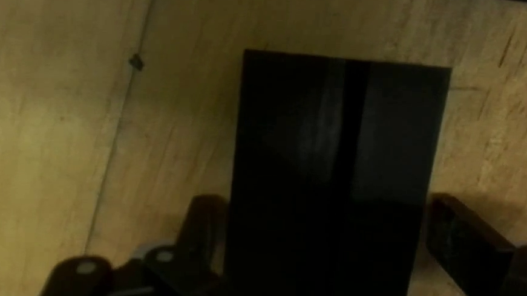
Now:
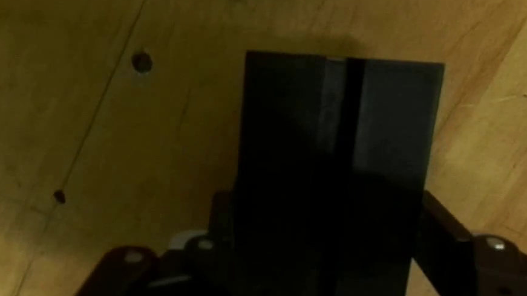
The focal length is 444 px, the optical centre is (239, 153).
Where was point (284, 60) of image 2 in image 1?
moved
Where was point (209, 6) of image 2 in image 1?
out of view
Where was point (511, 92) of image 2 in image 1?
out of view
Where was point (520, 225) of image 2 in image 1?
out of view
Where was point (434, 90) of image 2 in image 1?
moved
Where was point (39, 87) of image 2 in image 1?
out of view
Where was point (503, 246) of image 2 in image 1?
on the gripper
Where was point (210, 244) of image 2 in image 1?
on the gripper
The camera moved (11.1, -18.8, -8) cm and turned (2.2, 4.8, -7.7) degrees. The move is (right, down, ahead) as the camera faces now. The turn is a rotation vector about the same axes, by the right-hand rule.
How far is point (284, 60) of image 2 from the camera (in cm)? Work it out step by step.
Match in image 1: it moved, so can't triangulate
Depth by eye ≈ 14.7 cm
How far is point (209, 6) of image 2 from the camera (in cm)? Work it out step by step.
Match in image 1: out of view, so can't triangulate
Depth by eye ≈ 18.7 cm
